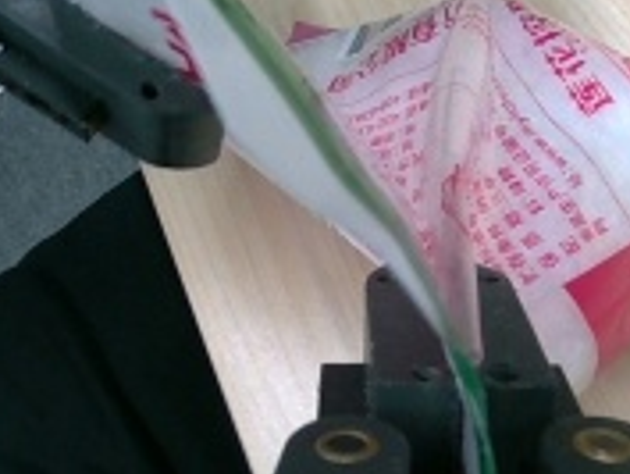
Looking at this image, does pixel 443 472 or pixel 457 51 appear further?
pixel 457 51

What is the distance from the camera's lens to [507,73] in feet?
0.54

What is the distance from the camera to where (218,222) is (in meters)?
0.24

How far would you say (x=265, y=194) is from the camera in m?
0.23

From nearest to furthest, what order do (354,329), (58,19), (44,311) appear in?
(58,19) < (354,329) < (44,311)

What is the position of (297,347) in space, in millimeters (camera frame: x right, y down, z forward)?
(-4, 30, 211)

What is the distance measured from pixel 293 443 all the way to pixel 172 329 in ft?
0.88

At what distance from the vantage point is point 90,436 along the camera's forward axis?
1.059ft

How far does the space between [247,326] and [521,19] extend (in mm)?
110

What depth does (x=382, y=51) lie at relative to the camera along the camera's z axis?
0.18 metres

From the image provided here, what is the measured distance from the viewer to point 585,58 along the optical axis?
0.17m

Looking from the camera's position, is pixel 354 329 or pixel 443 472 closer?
pixel 443 472

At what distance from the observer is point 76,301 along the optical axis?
360 mm

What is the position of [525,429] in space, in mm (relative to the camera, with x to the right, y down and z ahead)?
(21, 19, 76)

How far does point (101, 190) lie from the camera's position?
1137mm

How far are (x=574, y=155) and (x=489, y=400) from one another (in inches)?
3.76

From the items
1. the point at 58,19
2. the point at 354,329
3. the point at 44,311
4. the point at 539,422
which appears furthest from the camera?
the point at 44,311

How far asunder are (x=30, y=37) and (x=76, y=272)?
9.46 inches

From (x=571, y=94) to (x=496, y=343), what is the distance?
95 millimetres

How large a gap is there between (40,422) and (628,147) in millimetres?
268

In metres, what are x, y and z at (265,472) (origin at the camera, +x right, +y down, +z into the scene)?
(-0.013, 0.062, 0.202)

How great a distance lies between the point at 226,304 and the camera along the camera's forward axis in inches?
8.90

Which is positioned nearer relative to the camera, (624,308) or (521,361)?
(521,361)
